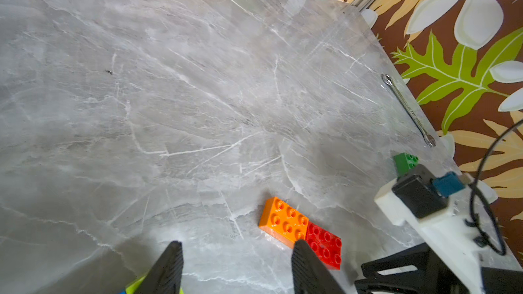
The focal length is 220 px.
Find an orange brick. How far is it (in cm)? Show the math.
Position in the image: (284, 223)
Opposite edges: (264, 210), (305, 236)
Apparent size = √((305 - 264)² + (236 - 210)²) = 49 px
Real size ≈ 5.2 cm
Depth = focal length · real size / apparent size = 220 · 5.2 / 49 = 23.3 cm
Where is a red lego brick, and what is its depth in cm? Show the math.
Position in the image: (324, 242)
Opposite edges: (308, 226), (341, 260)
Apparent size = √((341 - 308)² + (260 - 226)²) = 47 px
Real size ≈ 5.2 cm
Depth = focal length · real size / apparent size = 220 · 5.2 / 47 = 24.3 cm
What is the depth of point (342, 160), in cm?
35.0
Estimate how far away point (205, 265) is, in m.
0.209
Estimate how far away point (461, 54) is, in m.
0.519
